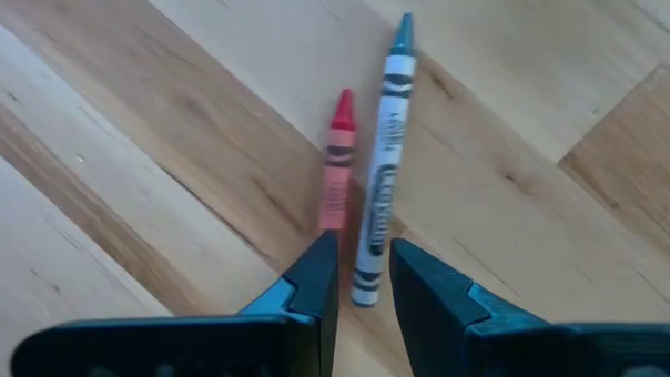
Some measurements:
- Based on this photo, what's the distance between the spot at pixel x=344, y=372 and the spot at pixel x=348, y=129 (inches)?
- ~3.4 in
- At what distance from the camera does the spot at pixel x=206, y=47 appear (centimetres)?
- ~12.1 cm
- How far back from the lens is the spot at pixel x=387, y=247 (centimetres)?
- ~11.9 cm
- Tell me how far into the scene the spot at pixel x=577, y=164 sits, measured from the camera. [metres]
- ~0.105 m
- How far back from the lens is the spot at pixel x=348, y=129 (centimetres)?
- ~11.4 cm
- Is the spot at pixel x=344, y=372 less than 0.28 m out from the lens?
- Yes
